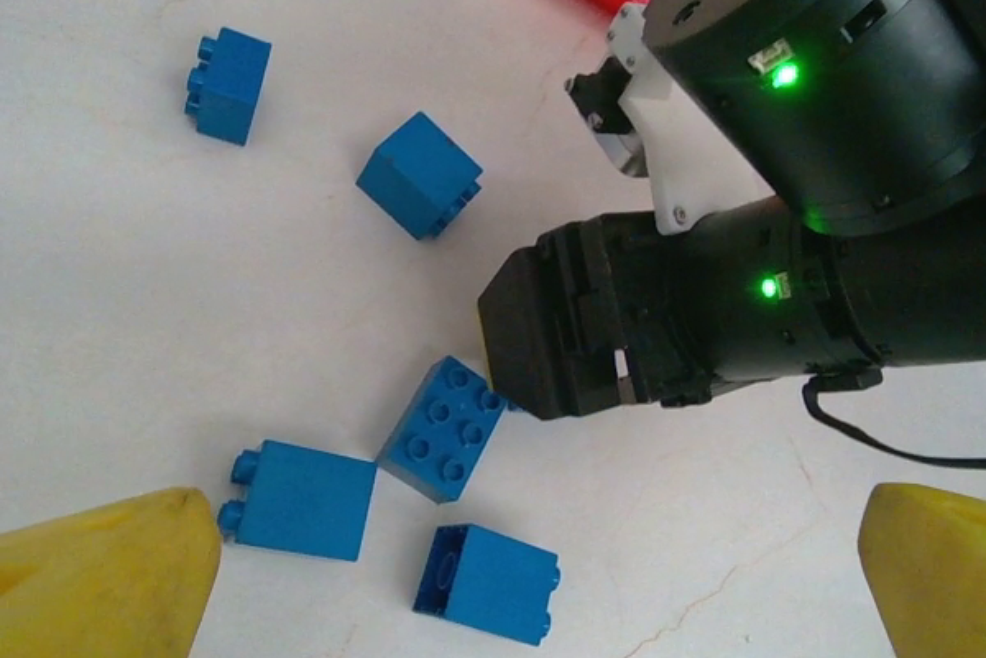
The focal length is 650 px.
Prompt: Cropping in from just one edge, from which edge, bottom or top, would the blue brick at column 308, row 497 survive longer than the blue lego at column 224, row 86?
Response: Top.

Prompt: If the gripper shifted slightly left, as seen from its camera, would its distance to the blue brick at column 308, row 497 become smaller or larger?
Response: Smaller.

